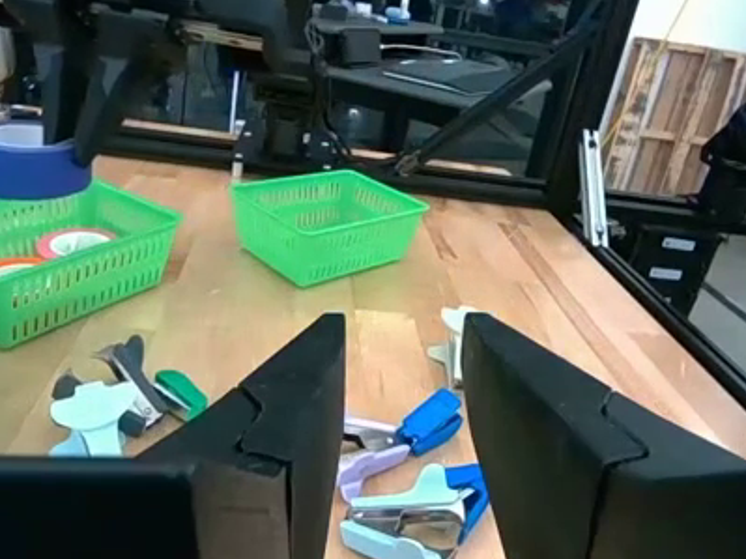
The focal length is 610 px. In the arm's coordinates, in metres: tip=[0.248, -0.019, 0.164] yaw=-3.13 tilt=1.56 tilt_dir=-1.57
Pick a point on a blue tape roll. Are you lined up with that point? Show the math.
Blue tape roll: at (17, 169)
Where the gripper would land if lowered vertically: below the image
Gap right in the image ≈ -0.162 m
Gap up in the image ≈ 0.185 m
Image right, in the arm's axes = (cos(yaw), sin(yaw)) = (cos(-3.13), sin(-3.13)) = (-1.000, -0.012)
Image up, in the arm's axes = (-sin(yaw), cos(yaw)) = (0.012, -1.000)
Move = gap right * image right + gap up * image up = -0.162 * (-1.000, -0.012) + 0.185 * (0.012, -1.000) = (0.164, -0.183) m
New position = tip + move = (0.248, -0.019) + (0.164, -0.183) = (0.412, -0.202) m
Distance to move = sqrt(0.164^2 + (-0.183)^2) = 0.246 m
Lined up (within 0.02 m)? 0.246 >= 0.02, so no
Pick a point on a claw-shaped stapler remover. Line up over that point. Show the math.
Claw-shaped stapler remover: at (387, 444)
Where the gripper would land if lowered vertically: below the image
Gap right in the image ≈ 0.041 m
Gap up in the image ≈ 0.175 m
Image right, in the arm's axes = (cos(yaw), sin(yaw)) = (cos(-3.13), sin(-3.13)) = (-1.000, -0.012)
Image up, in the arm's axes = (-sin(yaw), cos(yaw)) = (0.012, -1.000)
Move = gap right * image right + gap up * image up = 0.041 * (-1.000, -0.012) + 0.175 * (0.012, -1.000) = (-0.039, -0.175) m
New position = tip + move = (0.248, -0.019) + (-0.039, -0.175) = (0.209, -0.194) m
Distance to move = sqrt((-0.039)^2 + (-0.175)^2) = 0.179 m
Lined up before the move (within 0.02 m)? 0.179 >= 0.02, so no
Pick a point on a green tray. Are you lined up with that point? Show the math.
Green tray: at (305, 236)
Where the gripper would land if lowered vertically: below the image
Gap right in the image ≈ -0.022 m
Gap up in the image ≈ 0.351 m
Image right, in the arm's axes = (cos(yaw), sin(yaw)) = (cos(-3.13), sin(-3.13)) = (-1.000, -0.012)
Image up, in the arm's axes = (-sin(yaw), cos(yaw)) = (0.012, -1.000)
Move = gap right * image right + gap up * image up = -0.022 * (-1.000, -0.012) + 0.351 * (0.012, -1.000) = (0.026, -0.351) m
New position = tip + move = (0.248, -0.019) + (0.026, -0.351) = (0.274, -0.370) m
Distance to move = sqrt(0.026^2 + (-0.351)^2) = 0.352 m
Lined up (within 0.02 m)? 0.352 >= 0.02, so no
